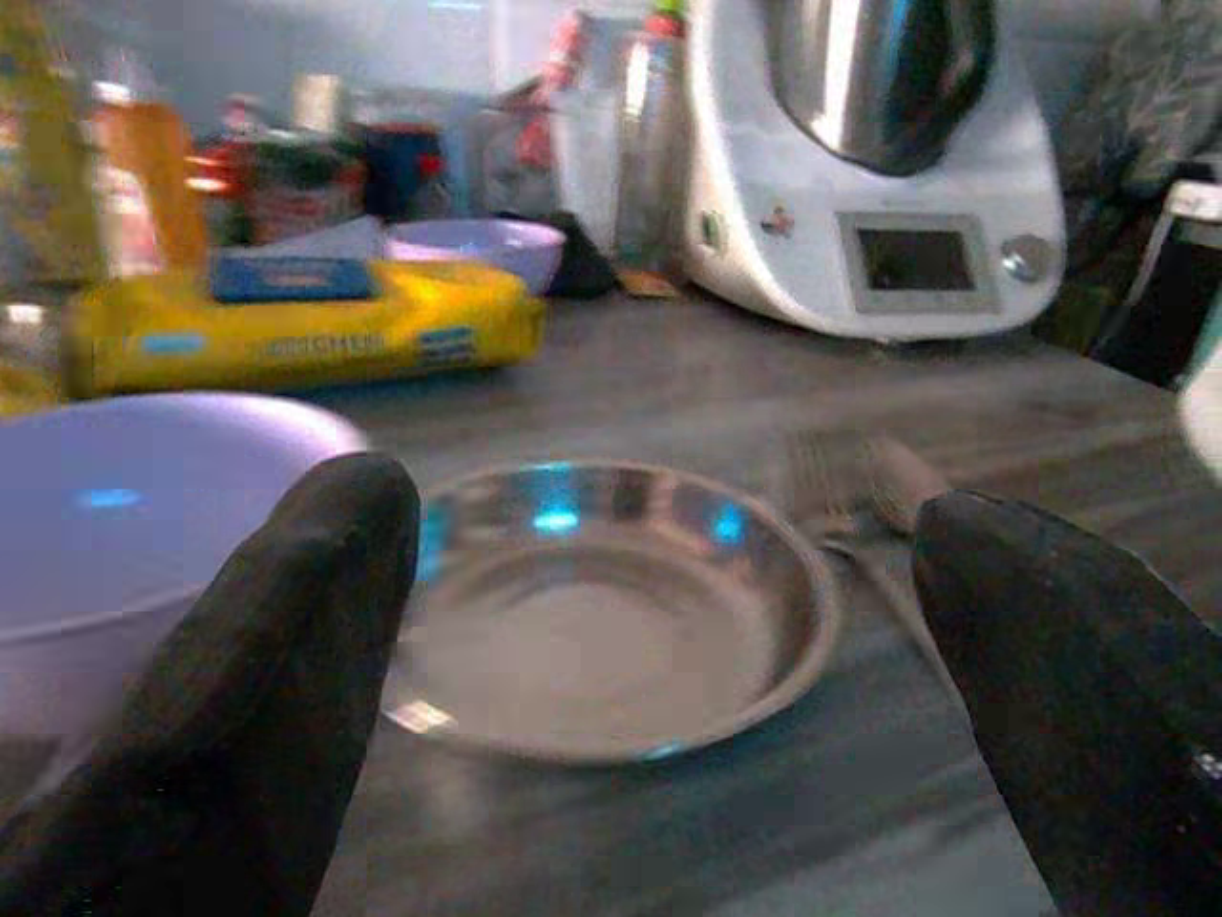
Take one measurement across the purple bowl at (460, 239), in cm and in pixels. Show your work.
True span: about 13.6 cm
Endpoints: (399, 224), (558, 265)
Span in the image = sqrt((558 - 399)^2 + (265 - 224)^2) = 164 px
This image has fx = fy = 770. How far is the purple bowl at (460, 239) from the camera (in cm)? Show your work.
Depth = focal length * true span / span in the image = 770 * 13.6 / 164 = 63.9 cm
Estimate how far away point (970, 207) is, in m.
0.599
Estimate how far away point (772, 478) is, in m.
0.375
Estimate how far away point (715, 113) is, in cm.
57.8
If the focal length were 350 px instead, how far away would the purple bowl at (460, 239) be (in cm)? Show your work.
Depth = focal length * true span / span in the image = 350 * 13.6 / 164 = 29.0 cm
